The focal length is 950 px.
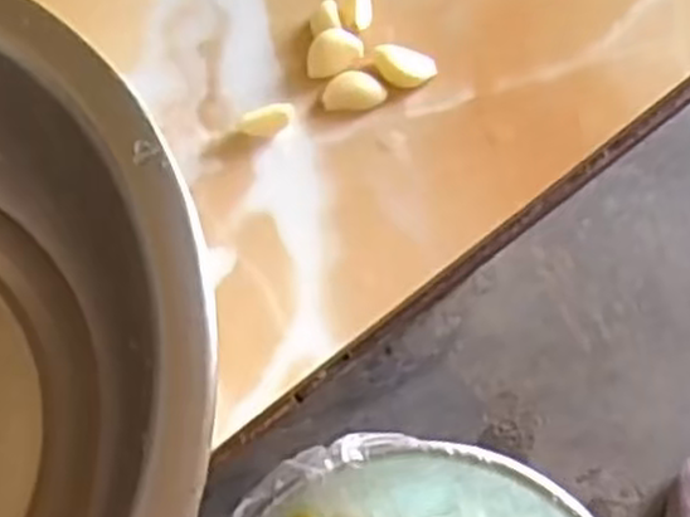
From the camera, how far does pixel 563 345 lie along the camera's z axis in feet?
2.396

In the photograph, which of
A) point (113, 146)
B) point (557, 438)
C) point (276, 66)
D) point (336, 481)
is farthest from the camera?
point (557, 438)

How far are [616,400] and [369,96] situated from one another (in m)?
0.431

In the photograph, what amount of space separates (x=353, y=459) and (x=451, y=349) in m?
0.267

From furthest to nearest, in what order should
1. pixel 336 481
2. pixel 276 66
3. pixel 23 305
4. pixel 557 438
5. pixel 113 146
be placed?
pixel 557 438 → pixel 336 481 → pixel 276 66 → pixel 23 305 → pixel 113 146

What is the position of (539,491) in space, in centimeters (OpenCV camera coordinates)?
(9.6, 11.4, 47.2)

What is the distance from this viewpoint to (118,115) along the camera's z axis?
0.268m

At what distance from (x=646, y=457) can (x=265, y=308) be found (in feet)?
1.491

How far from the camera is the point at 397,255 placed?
1.130ft

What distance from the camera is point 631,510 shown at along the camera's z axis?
0.684 m

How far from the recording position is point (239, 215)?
0.352 metres

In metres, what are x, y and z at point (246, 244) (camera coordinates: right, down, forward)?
(-0.036, -0.005, 0.347)

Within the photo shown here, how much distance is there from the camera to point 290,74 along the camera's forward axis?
37.2 cm

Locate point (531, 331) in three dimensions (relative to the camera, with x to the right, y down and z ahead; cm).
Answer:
(14.3, 5.6, 73.2)

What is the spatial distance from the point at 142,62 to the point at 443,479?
0.260 meters

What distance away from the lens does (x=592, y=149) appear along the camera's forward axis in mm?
363

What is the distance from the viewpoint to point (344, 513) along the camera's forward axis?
1.584 ft

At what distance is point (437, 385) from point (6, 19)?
49.6 centimetres

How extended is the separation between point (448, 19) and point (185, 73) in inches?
4.25

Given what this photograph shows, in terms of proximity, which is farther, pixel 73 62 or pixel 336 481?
pixel 336 481

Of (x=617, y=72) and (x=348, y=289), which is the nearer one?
(x=348, y=289)

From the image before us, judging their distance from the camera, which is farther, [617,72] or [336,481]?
[336,481]

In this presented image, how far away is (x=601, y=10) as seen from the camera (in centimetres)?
38.6
